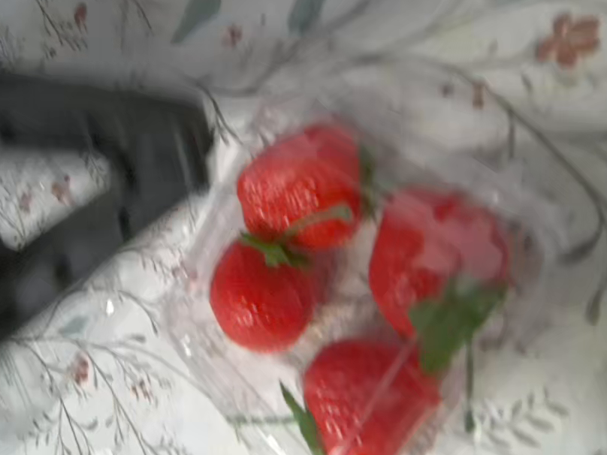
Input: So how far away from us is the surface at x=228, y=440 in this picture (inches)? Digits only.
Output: 8.3
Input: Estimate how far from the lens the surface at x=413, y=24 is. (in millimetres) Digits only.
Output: 183
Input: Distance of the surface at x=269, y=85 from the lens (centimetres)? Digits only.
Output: 21.0
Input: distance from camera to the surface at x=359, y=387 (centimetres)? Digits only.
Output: 15.3
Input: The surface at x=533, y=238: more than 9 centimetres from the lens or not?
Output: yes
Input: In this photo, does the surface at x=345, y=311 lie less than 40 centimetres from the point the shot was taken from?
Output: yes
